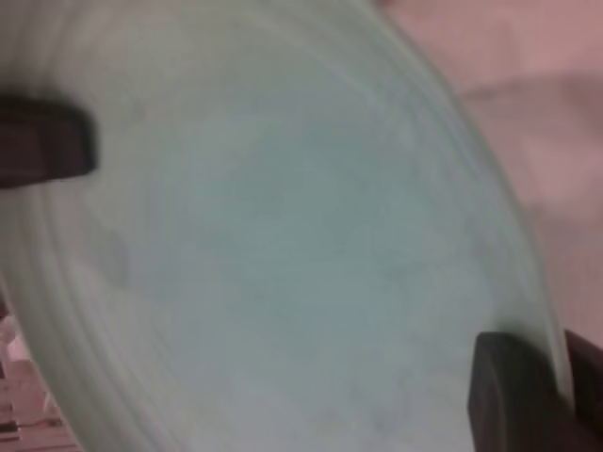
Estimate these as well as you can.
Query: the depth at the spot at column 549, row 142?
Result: 22.9 cm.
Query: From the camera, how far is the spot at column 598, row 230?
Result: 21.1 cm.
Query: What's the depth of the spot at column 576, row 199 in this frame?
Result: 21.9 cm.
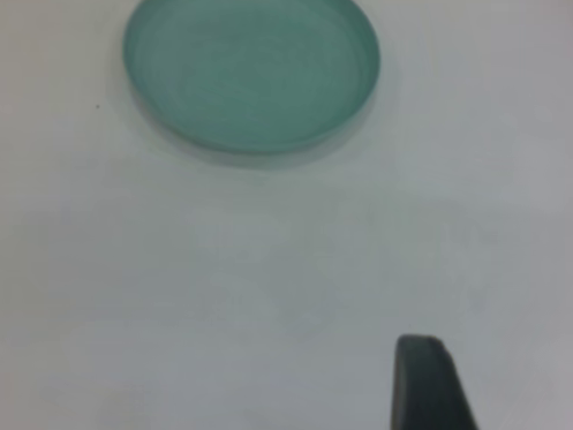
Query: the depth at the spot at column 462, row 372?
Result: 45.5 cm.
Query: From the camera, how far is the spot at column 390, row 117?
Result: 56.1 cm.
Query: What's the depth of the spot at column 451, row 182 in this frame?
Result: 53.2 cm.
